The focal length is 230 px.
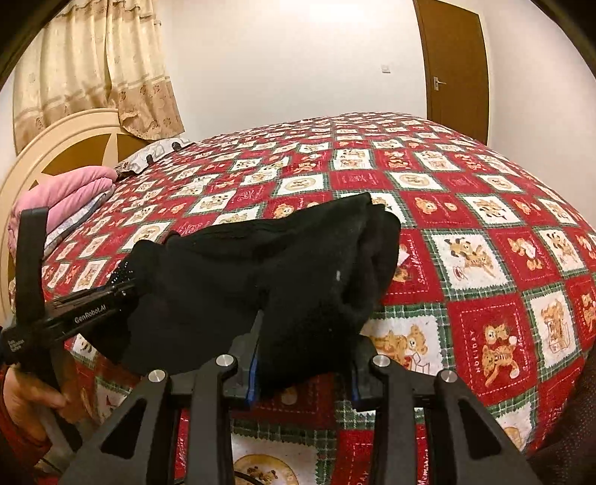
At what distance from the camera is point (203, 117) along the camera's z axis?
2.063 m

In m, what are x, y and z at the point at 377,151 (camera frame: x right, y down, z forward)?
(0.186, -0.217, 0.494)

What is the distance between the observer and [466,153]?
1.512 feet

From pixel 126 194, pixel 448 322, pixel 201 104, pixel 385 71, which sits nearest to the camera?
pixel 448 322

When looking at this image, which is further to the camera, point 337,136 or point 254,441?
point 337,136

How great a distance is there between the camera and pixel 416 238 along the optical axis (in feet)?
0.730

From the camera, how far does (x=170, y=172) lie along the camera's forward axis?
2.397 feet

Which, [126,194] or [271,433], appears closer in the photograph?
[271,433]

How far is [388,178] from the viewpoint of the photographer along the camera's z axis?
13.86 inches

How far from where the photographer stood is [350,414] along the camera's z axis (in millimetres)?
117

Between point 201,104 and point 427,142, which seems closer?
point 427,142

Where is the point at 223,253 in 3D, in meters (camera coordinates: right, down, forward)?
(-0.059, 0.008, 0.176)

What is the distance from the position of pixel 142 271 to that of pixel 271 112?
2313mm

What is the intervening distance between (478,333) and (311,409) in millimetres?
142

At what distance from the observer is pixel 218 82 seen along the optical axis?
185.8cm

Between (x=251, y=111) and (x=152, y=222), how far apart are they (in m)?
2.133

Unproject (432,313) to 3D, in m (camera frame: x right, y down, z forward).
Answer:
(0.108, 0.055, 0.155)

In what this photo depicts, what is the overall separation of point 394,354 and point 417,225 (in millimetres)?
157

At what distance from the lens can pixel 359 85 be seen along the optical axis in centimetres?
185.4

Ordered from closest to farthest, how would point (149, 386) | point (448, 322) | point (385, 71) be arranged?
point (149, 386) → point (448, 322) → point (385, 71)

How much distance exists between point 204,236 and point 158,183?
0.617 m

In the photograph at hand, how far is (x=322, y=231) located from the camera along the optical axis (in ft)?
0.516

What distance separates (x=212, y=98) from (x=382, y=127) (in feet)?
6.496
